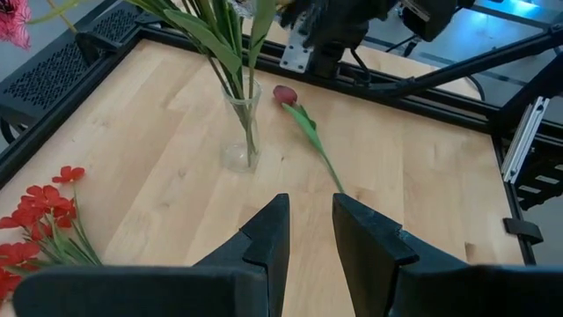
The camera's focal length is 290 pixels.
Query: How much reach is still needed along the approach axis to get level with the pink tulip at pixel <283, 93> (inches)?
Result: Approximately 16.5 inches
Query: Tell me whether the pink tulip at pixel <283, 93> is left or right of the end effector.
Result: Left
